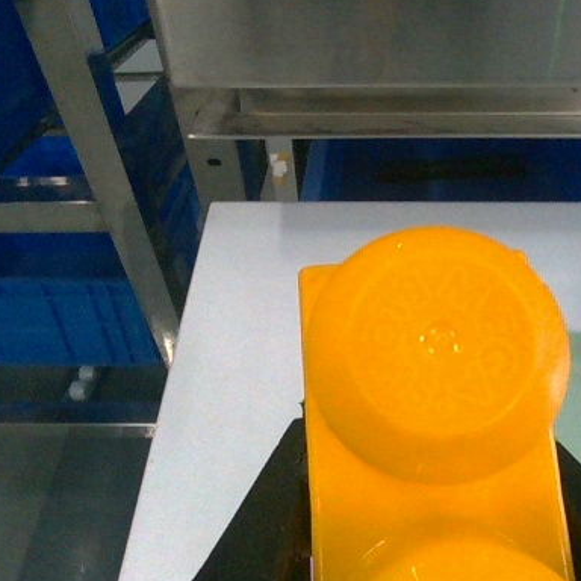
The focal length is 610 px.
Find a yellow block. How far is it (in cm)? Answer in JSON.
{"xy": [436, 338], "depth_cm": 6.6}
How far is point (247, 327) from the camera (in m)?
0.375
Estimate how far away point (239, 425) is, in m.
0.330
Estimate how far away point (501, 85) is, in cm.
33.8
